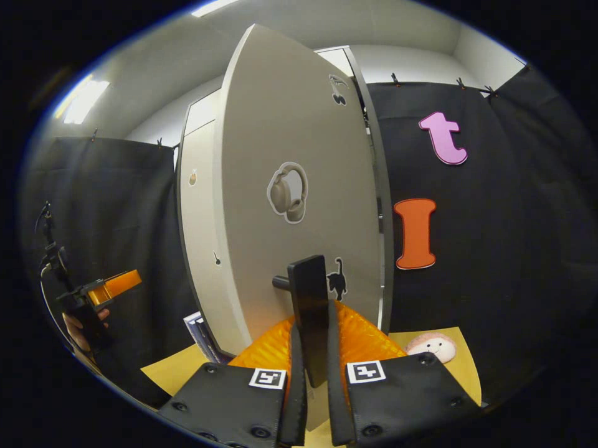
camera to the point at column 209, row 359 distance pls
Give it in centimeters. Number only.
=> 58.9
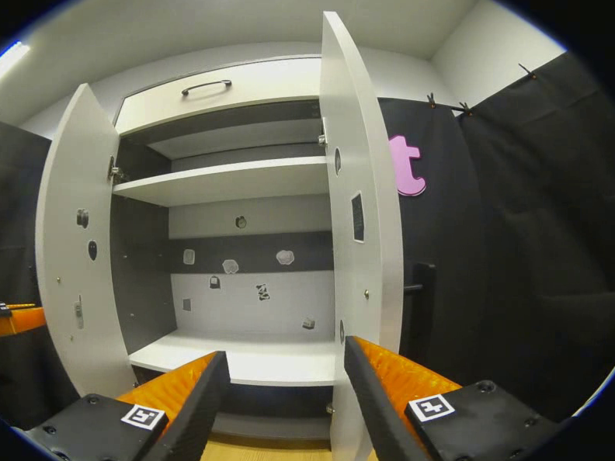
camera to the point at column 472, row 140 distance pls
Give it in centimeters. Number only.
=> 90.8
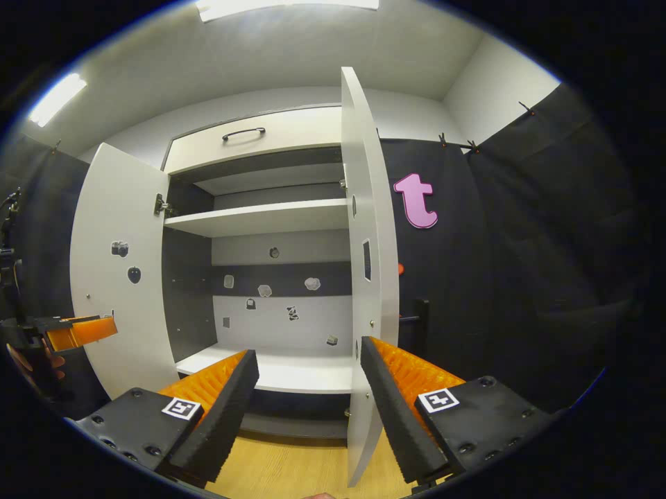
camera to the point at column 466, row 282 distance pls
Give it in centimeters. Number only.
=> 85.0
